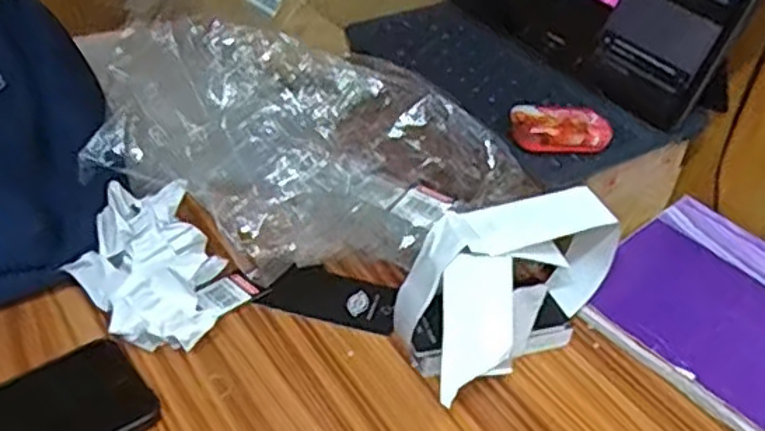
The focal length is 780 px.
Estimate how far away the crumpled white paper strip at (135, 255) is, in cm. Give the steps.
Opposite edges: (174, 181), (174, 348)
True span ~ 11.6 cm
Span in pixels = 348 - 181 = 167 px
Distance from the camera = focal length * true span / span in pixels = 780 * 11.6 / 167 = 54.2 cm
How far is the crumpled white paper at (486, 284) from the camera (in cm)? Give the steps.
Opposite edges: (399, 340), (616, 217)
True span ~ 16.7 cm
Span in pixels = sqrt((616 - 399)**2 + (340 - 217)**2) = 249 px
Distance from the camera = focal length * true span / span in pixels = 780 * 16.7 / 249 = 52.3 cm
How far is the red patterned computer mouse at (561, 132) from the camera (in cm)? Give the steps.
Opposite edges: (511, 128), (613, 131)
True span ~ 7.2 cm
Span in pixels = sqrt((613 - 511)**2 + (131 - 128)**2) = 102 px
Distance from the camera = focal length * true span / span in pixels = 780 * 7.2 / 102 = 55.1 cm
